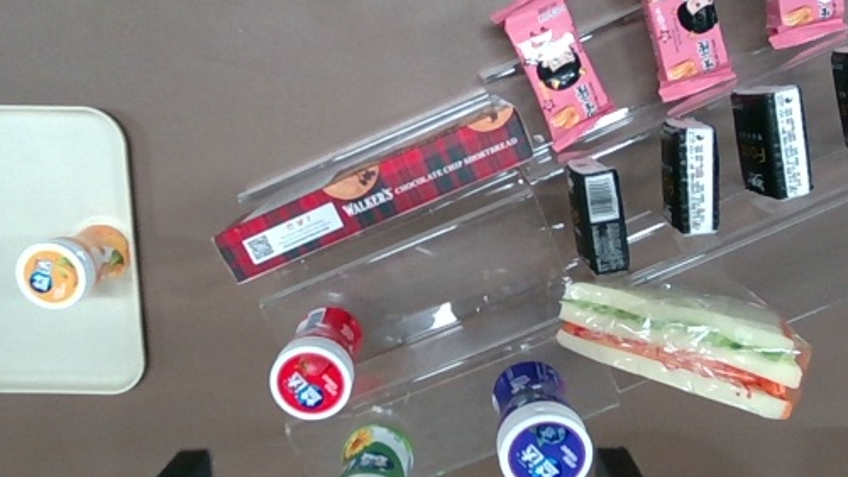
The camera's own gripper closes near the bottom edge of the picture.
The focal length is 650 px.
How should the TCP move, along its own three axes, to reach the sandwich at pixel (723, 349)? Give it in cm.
right: 16 cm / down: 4 cm / forward: 21 cm
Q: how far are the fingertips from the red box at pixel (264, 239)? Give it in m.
0.35 m
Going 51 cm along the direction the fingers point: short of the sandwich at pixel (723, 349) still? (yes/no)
no
